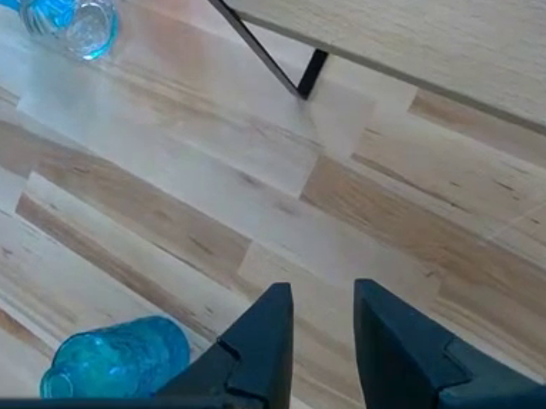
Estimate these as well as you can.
**Question:** Before grasping the thin black bar at (217, 0), does the gripper need to go left?
A. Yes
B. No
**Answer:** A. Yes

**Question:** How far does the camera sit from the thin black bar at (217, 0)?
A. 52 millimeters
B. 202 millimeters
C. 102 millimeters
D. 400 millimeters
**Answer:** B. 202 millimeters

